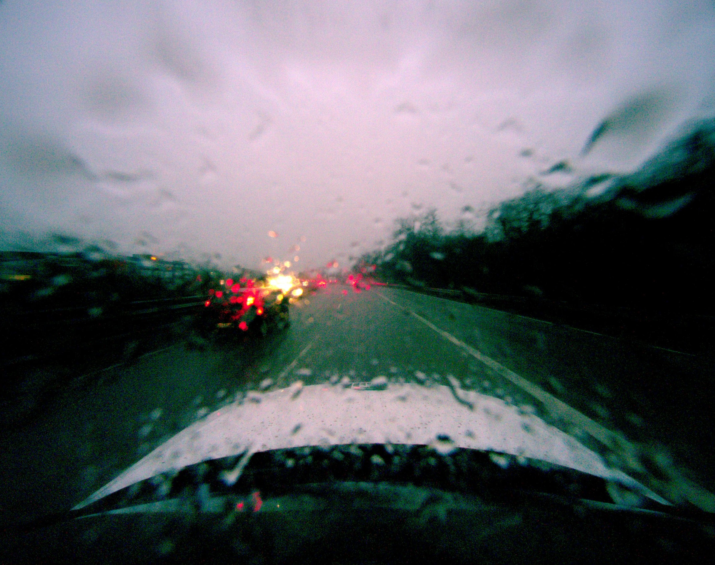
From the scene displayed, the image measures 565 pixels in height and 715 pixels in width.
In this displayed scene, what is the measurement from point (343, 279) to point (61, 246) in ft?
180

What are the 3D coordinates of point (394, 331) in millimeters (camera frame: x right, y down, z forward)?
(958, 1492, 8037)

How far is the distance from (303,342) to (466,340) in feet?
13.7

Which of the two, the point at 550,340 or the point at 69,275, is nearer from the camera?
the point at 550,340

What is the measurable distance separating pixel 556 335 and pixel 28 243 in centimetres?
3543

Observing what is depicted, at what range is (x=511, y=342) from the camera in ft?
21.6

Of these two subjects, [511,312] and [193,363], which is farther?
[511,312]

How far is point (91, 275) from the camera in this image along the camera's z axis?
24913mm

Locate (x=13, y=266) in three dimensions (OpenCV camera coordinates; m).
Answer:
(-26.57, -1.11, 20.37)

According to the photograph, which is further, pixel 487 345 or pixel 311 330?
pixel 311 330

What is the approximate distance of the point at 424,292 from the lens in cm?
3342

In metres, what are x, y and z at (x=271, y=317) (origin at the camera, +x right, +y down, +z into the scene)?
(-2.95, 1.17, 8.71)

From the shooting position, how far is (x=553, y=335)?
740 cm

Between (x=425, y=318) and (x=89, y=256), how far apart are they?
32473 millimetres

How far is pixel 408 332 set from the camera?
793 centimetres

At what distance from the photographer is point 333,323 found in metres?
10.2

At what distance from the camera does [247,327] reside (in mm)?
6415

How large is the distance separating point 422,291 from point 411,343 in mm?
27805

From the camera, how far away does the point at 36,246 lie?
70.0 feet

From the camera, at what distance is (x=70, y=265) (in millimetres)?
24212

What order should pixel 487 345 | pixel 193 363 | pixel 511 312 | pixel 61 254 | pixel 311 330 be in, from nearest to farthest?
pixel 193 363 → pixel 487 345 → pixel 311 330 → pixel 511 312 → pixel 61 254

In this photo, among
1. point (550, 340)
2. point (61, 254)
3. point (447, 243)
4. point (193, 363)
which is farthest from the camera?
point (447, 243)

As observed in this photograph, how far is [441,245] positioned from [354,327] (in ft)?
95.0
